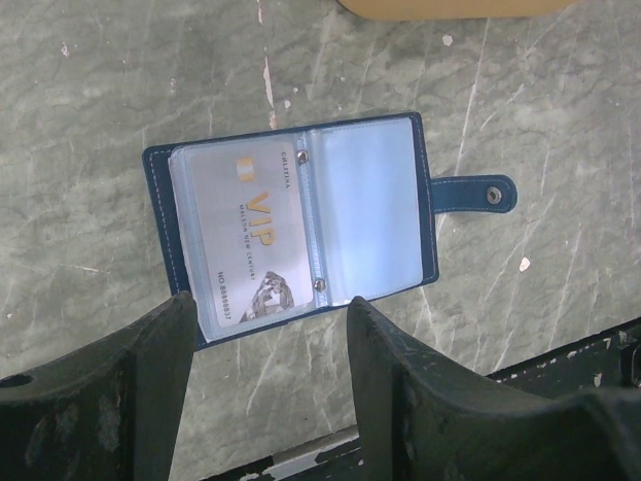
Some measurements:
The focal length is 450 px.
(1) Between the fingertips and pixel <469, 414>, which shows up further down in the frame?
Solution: Pixel <469, 414> is further down in the frame.
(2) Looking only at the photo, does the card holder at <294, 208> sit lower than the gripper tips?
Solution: No.
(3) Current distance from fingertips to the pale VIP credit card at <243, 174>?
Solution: Around 8.8 centimeters, I'd say.
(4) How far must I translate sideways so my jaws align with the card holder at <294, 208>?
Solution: It comes to 0.8 centimeters right.
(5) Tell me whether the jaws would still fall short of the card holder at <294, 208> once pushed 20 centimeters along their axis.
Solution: No.
